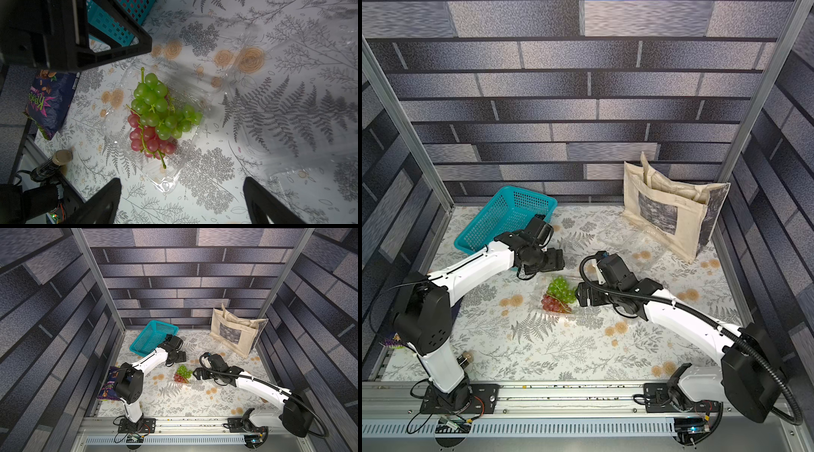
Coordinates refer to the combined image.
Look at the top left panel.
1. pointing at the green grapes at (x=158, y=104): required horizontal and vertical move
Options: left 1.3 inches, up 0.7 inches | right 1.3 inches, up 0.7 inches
left 1.3 inches, up 0.7 inches
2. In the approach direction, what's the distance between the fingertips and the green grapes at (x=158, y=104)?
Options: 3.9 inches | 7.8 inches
3.9 inches
